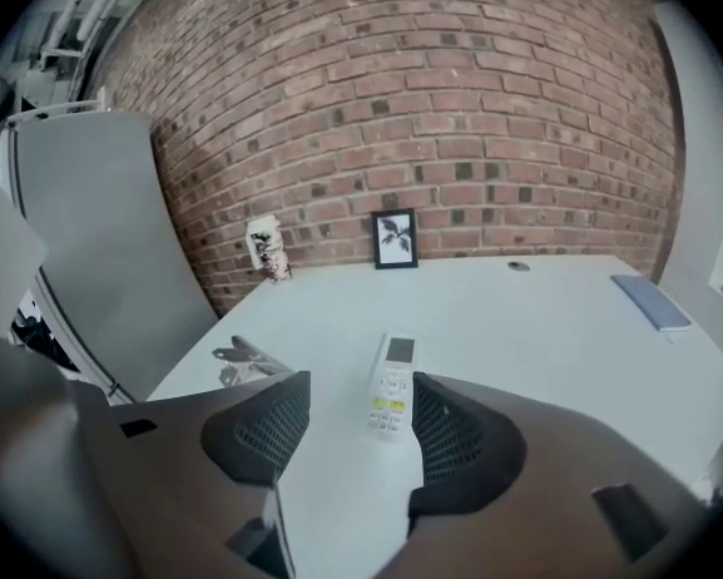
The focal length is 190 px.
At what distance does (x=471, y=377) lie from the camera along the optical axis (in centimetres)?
20.2

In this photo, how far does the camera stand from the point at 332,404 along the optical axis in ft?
0.672

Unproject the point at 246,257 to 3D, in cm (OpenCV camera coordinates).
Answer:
(-41.2, -11.2, 60.6)

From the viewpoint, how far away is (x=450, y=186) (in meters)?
0.400

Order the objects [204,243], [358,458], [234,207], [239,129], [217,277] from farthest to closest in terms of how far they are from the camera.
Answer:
[217,277] > [204,243] > [234,207] > [239,129] > [358,458]

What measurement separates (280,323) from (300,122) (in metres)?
0.487

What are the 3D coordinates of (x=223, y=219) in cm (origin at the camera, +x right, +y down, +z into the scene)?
(-47.4, -23.6, 53.8)

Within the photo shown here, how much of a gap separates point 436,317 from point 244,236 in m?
0.619

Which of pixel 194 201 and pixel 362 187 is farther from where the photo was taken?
pixel 194 201

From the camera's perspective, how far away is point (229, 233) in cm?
56.4

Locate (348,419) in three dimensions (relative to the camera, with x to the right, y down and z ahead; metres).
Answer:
(-0.013, 0.143, 0.187)

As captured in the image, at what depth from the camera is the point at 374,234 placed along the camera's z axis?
47.0 centimetres

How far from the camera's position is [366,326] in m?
0.317

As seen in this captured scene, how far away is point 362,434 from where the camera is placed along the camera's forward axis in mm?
171

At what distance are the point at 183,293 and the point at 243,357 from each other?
0.586 meters

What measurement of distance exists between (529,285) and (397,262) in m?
0.308

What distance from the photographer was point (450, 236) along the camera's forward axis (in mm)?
466

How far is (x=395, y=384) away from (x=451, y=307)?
0.179 m

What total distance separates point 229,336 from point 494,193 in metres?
0.693

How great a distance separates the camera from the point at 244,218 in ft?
1.727

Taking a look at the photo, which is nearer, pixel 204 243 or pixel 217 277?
pixel 204 243

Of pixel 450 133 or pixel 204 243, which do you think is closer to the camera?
pixel 450 133

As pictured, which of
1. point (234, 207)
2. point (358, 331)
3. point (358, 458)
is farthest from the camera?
point (234, 207)
